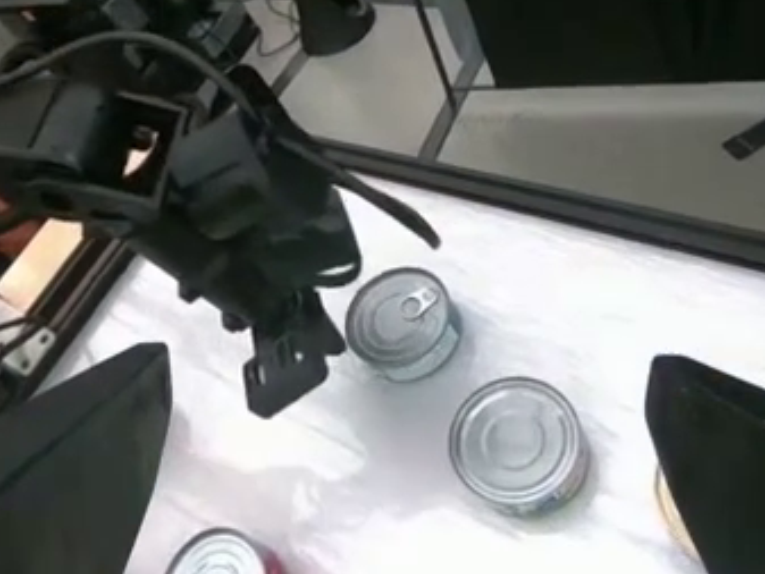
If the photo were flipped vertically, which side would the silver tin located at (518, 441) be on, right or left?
Right.

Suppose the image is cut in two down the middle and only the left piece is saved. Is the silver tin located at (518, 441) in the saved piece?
No.

